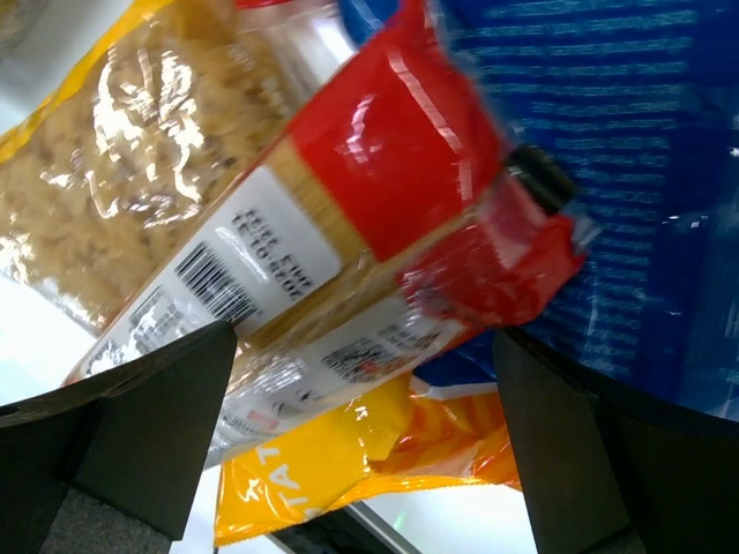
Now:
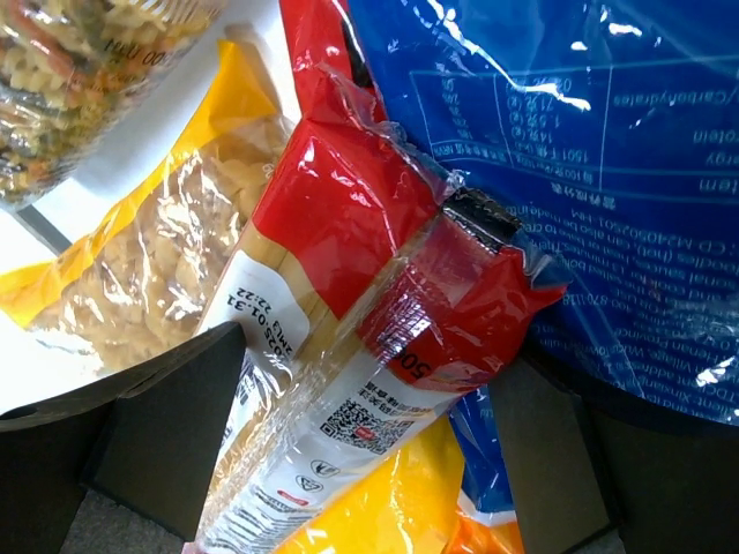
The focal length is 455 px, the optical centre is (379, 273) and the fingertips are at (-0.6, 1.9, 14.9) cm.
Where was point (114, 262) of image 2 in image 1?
[56, 139]
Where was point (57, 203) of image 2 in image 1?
out of view
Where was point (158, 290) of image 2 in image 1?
[105, 174]
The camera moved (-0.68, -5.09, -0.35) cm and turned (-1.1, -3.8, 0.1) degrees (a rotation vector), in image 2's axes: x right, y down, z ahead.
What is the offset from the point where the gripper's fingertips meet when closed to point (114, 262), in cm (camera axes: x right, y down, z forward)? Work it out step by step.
In image 1: (56, 139)
Lens distortion: small
Without the rotation = (56, 139) rotated by (1.1, 3.8, -0.1) degrees = (98, 136)
Disparity in y = 136 − 262 = -126 px
Pixels from centre = 136 − 273 = -137 px
Depth = (focal length × move down − pixels from centre × move ahead) / disparity = (455 × (-5.09) − (-137) × (-0.35)) / (-126) = (-2315.95 − 47.95) / (-126) = -2363.9 / (-126) = 18.8 cm
Right of the camera ≈ -11.1 cm
Down from the camera ≈ -0.5 cm
Offset = (right, down, depth) − fingertips = (-11.1, -0.5, 18.8) − (-0.6, 1.9, 14.9) = (-10.5, -2.4, 3.9) cm
Between the fingers? no
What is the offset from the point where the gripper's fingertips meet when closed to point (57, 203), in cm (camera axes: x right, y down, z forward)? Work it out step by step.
In image 1: out of view, so can't triangulate
Depth ≈ 26.6 cm
Right of the camera ≈ -19.2 cm
Down from the camera ≈ -4.2 cm
Offset = (right, down, depth) − fingertips = (-19.2, -4.2, 26.6) − (-0.6, 1.9, 14.9) = (-18.6, -6.1, 11.7) cm
Between the fingers? no
